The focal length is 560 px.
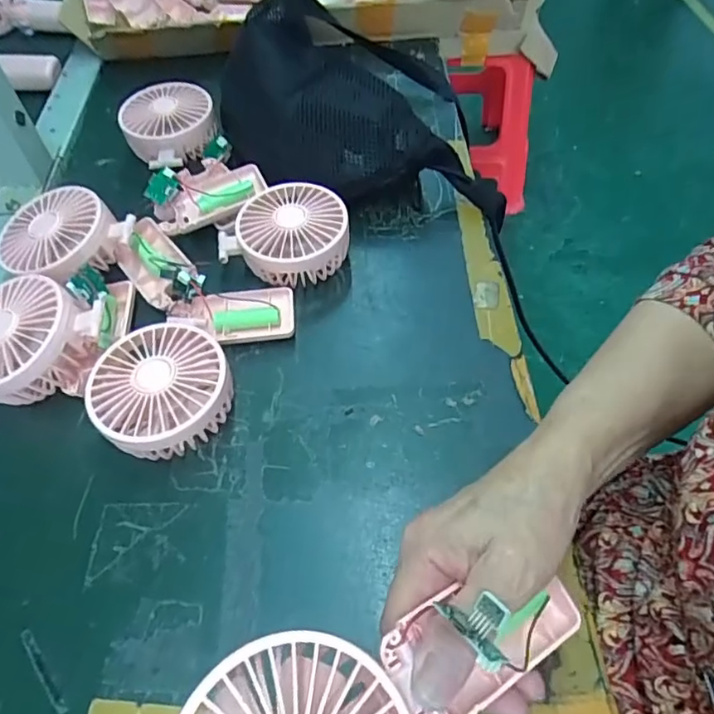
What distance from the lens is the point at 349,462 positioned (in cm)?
36.8

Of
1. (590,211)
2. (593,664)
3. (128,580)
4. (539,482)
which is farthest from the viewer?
(590,211)

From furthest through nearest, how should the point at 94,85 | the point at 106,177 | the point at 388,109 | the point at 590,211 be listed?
the point at 590,211, the point at 94,85, the point at 106,177, the point at 388,109

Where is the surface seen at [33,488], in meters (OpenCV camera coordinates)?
(-0.209, 0.085, 0.372)

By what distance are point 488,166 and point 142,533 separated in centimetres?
138.8

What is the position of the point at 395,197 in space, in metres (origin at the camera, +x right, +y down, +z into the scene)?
(0.035, -0.147, 0.509)

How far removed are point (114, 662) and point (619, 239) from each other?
1.596 m

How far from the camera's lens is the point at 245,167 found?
49.1cm

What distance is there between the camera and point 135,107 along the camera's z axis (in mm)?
522

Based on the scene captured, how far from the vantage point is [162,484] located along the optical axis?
0.368 m

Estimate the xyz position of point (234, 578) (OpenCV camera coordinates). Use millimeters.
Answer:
(-70, 127, 332)

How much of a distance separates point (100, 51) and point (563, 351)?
107.5 cm

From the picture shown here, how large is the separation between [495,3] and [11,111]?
0.519m

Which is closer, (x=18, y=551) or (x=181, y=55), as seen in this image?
(x=18, y=551)

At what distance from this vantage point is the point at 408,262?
464mm

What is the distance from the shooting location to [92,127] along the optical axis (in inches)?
23.63

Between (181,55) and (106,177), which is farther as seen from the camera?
(181,55)

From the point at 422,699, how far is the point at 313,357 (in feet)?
0.784

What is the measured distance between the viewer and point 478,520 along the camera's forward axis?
0.807 feet

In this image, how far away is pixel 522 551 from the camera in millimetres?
237

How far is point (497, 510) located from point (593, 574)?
139 millimetres

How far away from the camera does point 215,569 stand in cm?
33.6

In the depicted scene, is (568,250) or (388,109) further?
(568,250)
